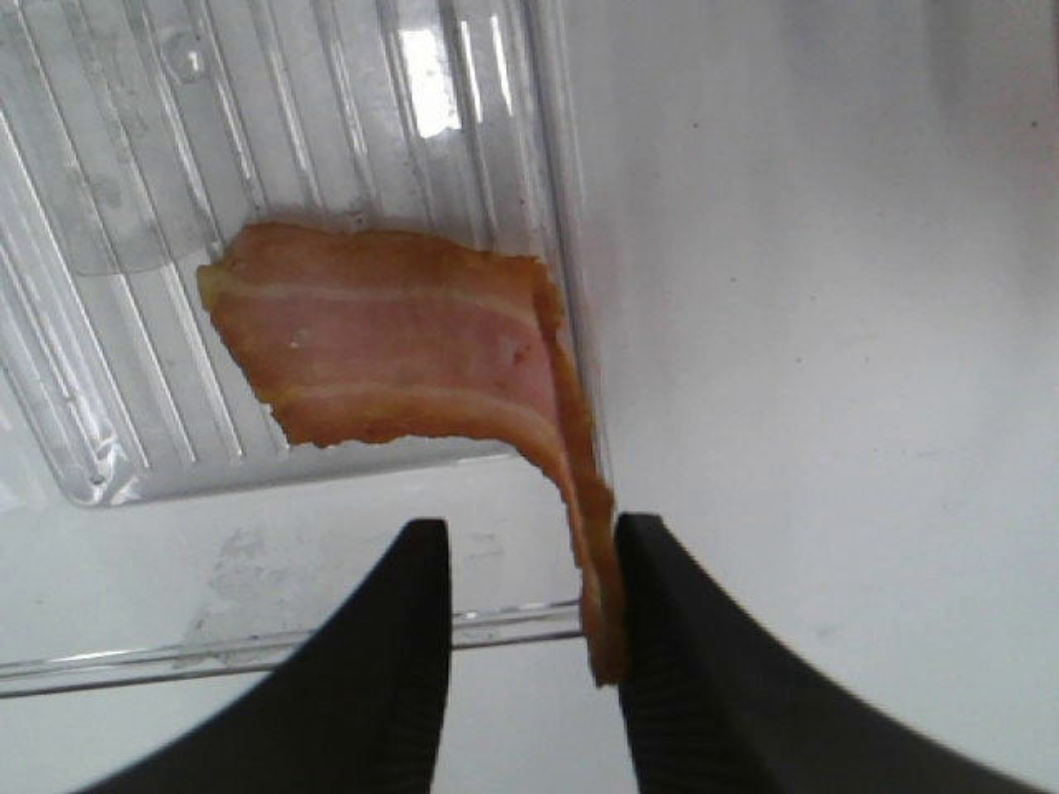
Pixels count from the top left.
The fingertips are 65 millimetres off the work surface.
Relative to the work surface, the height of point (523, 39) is 0 millimetres.
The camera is 162 millimetres above the work surface.
